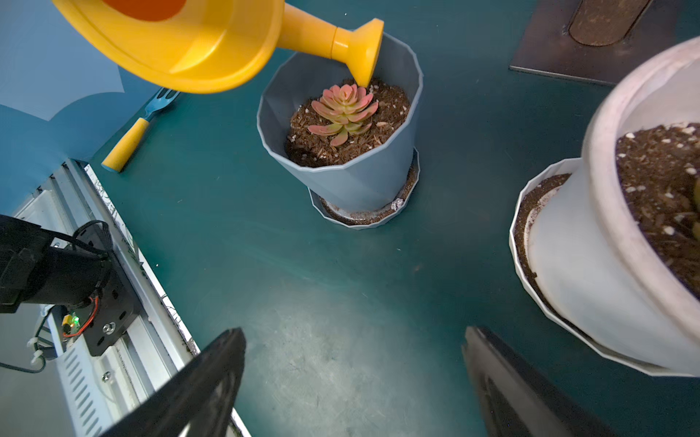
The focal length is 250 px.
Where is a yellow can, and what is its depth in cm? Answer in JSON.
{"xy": [182, 49], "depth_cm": 12.2}
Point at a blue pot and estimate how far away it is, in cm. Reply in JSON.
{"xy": [352, 185], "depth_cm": 20.3}
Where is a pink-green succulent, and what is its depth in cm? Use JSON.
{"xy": [343, 110], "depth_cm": 22.5}
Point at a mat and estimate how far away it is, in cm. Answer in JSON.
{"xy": [302, 264], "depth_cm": 28.9}
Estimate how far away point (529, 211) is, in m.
0.242
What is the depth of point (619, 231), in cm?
10.5
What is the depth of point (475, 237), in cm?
25.4
